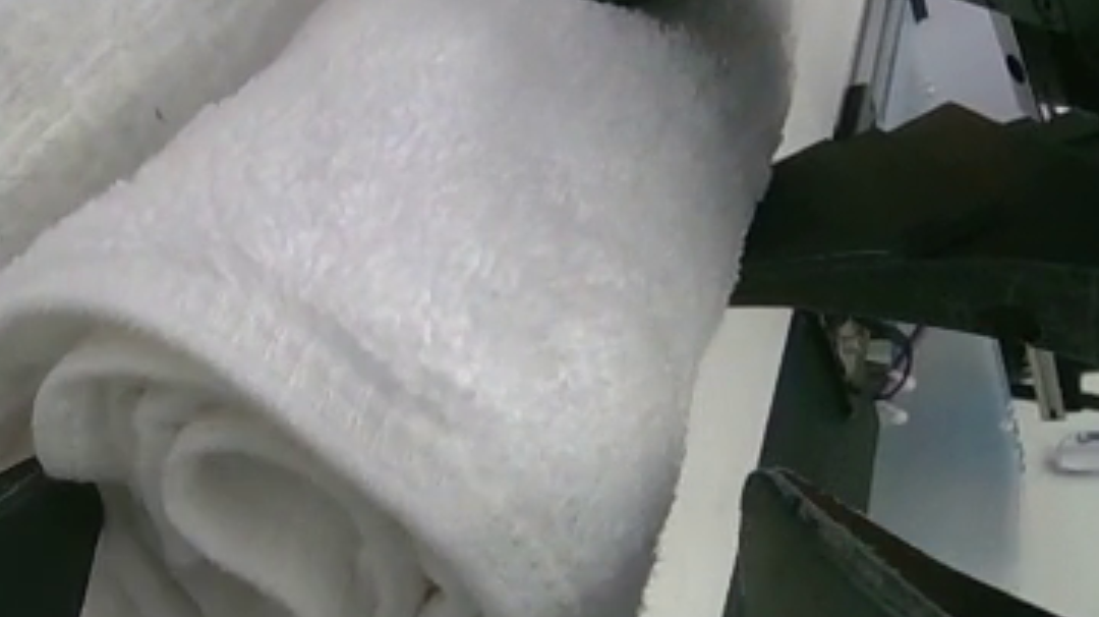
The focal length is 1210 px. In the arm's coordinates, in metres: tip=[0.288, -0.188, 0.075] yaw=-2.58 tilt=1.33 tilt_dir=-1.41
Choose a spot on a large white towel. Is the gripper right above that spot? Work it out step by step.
Large white towel: pixel (398, 310)
Going straight down, the gripper lands at: (411, 491)
Gap right in the picture ≈ -0.020 m
Gap up in the picture ≈ 0.017 m
Picture right, in the arm's axes = (cos(yaw), sin(yaw)) = (cos(-2.58), sin(-2.58)) = (-0.846, -0.533)
Picture up, in the arm's axes = (-sin(yaw), cos(yaw)) = (0.533, -0.846)
Move = gap right × picture right + gap up × picture up = -0.020 × (-0.846, -0.533) + 0.017 × (0.533, -0.846) = (0.026, -0.004) m
New position = tip + move = (0.288, -0.188) + (0.026, -0.004) = (0.314, -0.192) m
Distance to move = √(0.026² + (-0.004)²) = 0.026 m
Lined up (within 0.02 m)? 0.026 ≥ 0.02, so no
